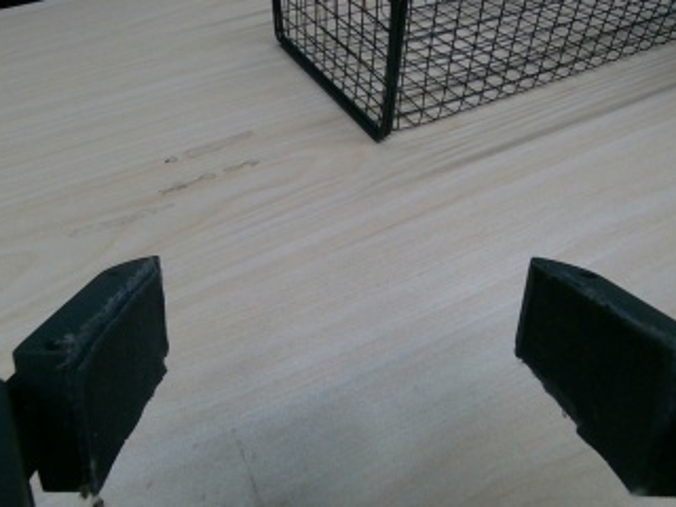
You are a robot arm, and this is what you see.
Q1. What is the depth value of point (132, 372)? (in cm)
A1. 8.1

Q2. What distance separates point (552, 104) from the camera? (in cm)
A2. 27.4

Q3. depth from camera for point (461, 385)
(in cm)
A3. 16.4

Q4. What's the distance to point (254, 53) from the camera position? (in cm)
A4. 32.5

